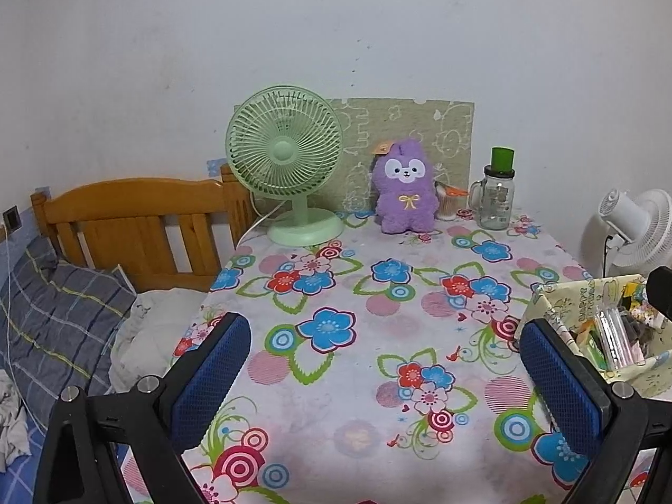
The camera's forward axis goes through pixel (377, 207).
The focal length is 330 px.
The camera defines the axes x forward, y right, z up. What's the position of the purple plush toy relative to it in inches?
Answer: (27.5, 1.9, 2.9)
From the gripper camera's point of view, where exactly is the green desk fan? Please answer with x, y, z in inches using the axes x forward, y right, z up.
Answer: (21.6, -6.5, 3.9)
